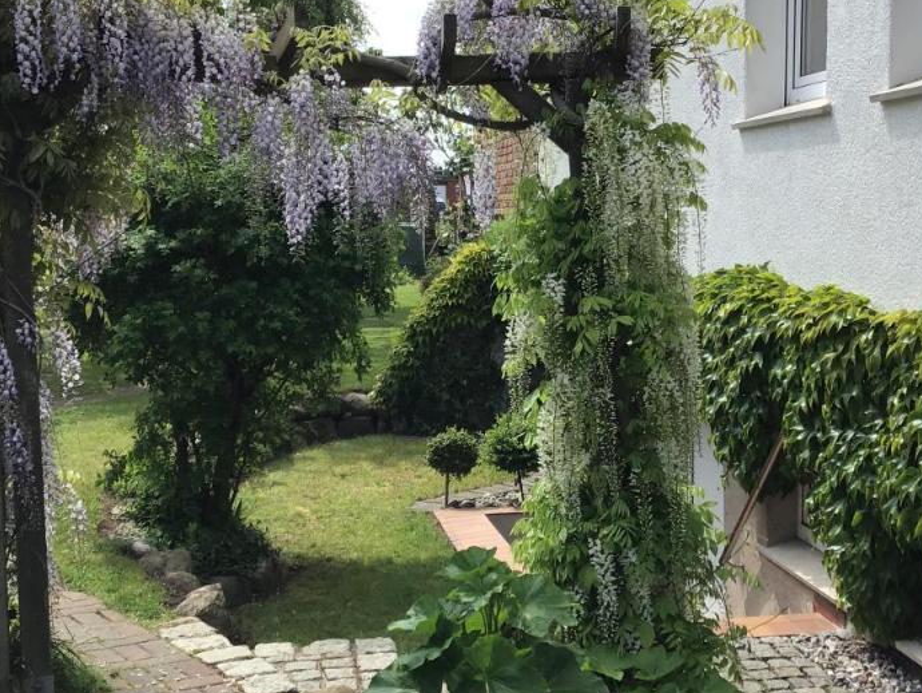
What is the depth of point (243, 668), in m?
5.55
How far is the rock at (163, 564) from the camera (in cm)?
818.8
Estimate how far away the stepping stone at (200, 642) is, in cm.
599.2
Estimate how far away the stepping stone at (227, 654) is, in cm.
577.3
